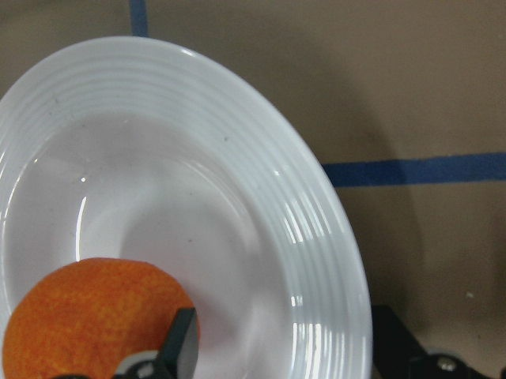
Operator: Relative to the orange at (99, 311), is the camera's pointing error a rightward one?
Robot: Yes.
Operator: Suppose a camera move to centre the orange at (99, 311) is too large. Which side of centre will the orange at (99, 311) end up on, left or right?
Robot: Right.
